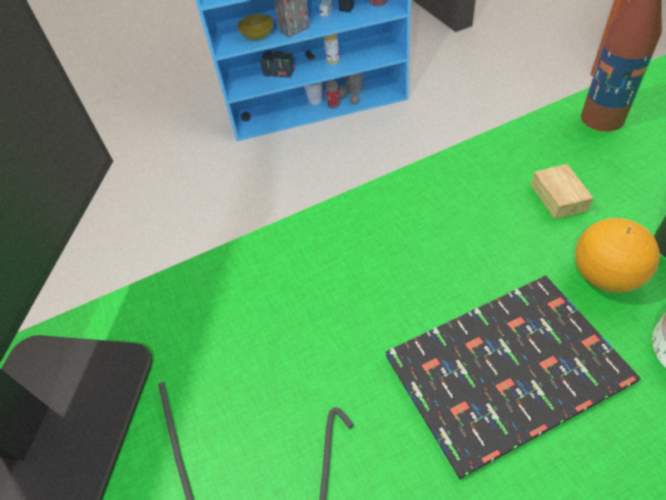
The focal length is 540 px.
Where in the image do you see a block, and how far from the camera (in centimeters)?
(561, 191), 66.7 centimeters

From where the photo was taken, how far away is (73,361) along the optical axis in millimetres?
595

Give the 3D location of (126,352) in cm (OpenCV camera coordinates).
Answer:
(-22.9, 11.4, 59.6)

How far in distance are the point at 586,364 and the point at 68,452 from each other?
52.2cm

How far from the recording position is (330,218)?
2.318 feet

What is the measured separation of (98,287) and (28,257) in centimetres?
135.4

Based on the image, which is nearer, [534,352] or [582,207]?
[534,352]

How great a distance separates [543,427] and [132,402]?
408 millimetres

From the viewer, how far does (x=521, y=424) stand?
509mm

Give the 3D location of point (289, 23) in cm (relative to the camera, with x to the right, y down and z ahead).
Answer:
(-15.3, -79.1, 188.4)

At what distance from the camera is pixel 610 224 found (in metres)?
0.57

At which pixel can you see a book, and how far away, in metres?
(507, 373), 0.542 metres

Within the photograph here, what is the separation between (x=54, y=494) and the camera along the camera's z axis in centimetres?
50.7

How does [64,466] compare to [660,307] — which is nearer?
[64,466]

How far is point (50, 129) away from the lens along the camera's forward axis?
529 millimetres

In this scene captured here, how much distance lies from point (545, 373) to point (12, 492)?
0.53m

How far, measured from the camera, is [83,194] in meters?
0.59

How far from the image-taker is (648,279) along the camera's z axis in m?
0.56

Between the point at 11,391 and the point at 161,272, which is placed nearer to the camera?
the point at 11,391
